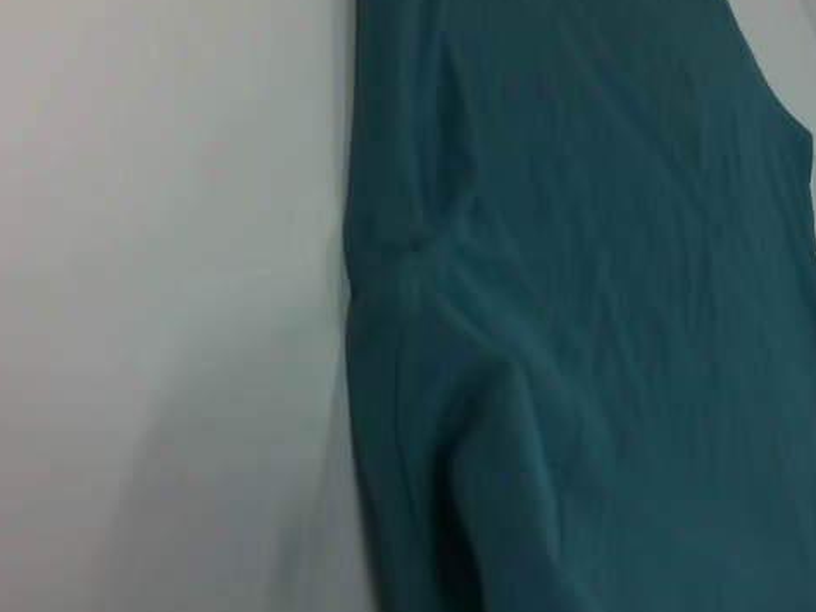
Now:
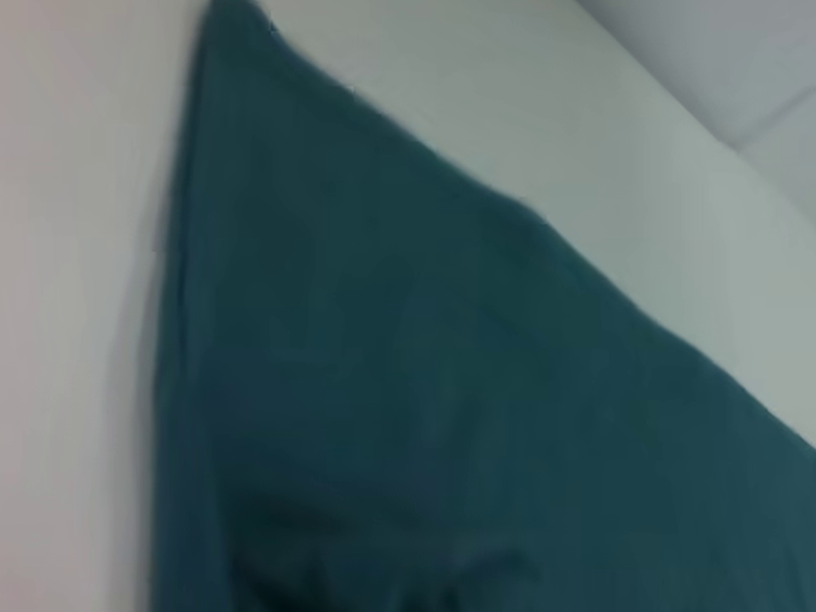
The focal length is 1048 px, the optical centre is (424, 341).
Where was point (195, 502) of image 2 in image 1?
out of view
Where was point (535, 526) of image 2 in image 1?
[600, 110]
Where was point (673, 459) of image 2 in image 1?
[687, 110]
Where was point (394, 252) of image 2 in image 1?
out of view
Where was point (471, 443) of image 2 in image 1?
[562, 23]
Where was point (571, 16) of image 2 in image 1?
out of view
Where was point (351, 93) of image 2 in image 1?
out of view
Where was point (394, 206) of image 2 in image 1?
out of view
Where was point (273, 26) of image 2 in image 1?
out of view
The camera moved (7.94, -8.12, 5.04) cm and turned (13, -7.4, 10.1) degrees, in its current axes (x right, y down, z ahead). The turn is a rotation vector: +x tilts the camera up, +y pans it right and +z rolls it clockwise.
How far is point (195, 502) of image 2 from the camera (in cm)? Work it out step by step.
Same point in image 1: out of view, so can't triangulate
Depth by eye ~ 27.2 cm
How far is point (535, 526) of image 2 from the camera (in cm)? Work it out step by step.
Same point in image 1: (600, 110)
Lens distortion: small
Corrected for the turn = (600, 110) rotated by (-13, 7.4, -10.1) degrees = (713, 308)
Disparity in y = 308 - 526 = -218 px
Pixels from centre = 308 - 341 = -33 px
Depth = (focal length * move down - pixels from centre * move ahead) / disparity = (1048 * (-8.12) - (-33) * 5.04) / (-218) = (-8509.76 - (-166.32)) / (-218) = -8343.44 / (-218) = 38.3 cm
